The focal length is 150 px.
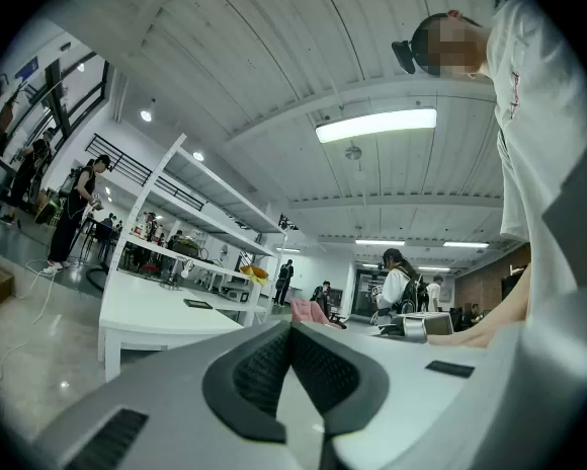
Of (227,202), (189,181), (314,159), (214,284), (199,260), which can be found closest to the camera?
(199,260)

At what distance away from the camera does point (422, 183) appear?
187.5 centimetres

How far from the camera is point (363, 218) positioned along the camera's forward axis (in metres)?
3.203

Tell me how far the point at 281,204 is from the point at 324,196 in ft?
2.820

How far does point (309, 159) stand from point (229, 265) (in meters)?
3.619

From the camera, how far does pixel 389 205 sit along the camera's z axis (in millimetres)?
2305

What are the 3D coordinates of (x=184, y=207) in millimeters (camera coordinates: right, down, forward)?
(-869, -234, 1061)

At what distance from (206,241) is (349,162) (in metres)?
4.778

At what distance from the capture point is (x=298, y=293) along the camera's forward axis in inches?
191.55

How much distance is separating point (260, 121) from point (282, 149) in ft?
1.821

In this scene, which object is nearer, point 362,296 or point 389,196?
point 389,196

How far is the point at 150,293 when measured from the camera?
0.583 metres

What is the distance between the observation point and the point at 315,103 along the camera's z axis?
3.887ft

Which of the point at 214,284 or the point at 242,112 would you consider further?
the point at 214,284

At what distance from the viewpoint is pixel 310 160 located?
2.123 m

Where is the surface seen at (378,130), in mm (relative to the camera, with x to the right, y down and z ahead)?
(770, -963, 1154)

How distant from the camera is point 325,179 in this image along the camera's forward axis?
2.426 metres

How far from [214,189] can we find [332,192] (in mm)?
1982

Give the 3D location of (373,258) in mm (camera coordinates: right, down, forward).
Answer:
(2787, 800, 4904)

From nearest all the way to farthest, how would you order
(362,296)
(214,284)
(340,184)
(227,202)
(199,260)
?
1. (199,260)
2. (227,202)
3. (340,184)
4. (214,284)
5. (362,296)

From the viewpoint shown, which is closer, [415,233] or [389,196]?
[389,196]

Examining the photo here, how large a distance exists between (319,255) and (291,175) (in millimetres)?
3204

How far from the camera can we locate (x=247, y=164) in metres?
2.314
